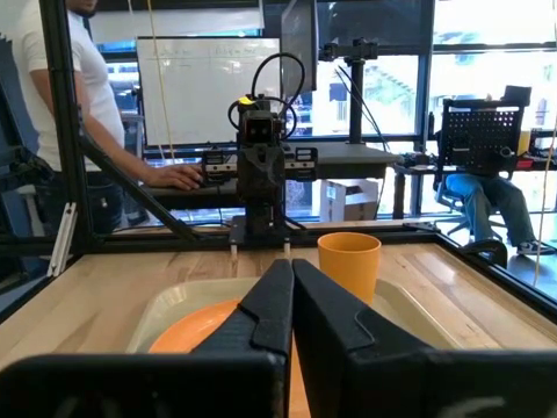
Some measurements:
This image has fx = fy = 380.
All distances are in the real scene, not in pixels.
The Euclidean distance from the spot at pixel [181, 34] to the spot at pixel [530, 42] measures 3.18 m.
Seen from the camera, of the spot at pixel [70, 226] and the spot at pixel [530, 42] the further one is the spot at pixel [530, 42].
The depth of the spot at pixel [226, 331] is 0.06 m.
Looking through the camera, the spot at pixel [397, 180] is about 2.84 m away.
